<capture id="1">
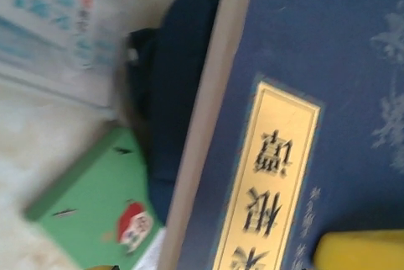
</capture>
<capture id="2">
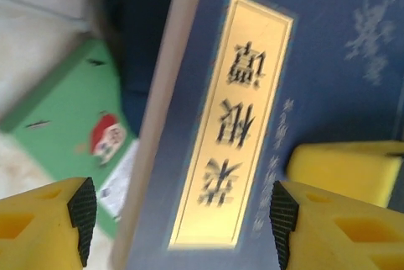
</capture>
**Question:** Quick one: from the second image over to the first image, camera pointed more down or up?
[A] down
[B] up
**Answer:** B

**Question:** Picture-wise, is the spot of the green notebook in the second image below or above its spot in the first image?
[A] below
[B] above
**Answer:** B

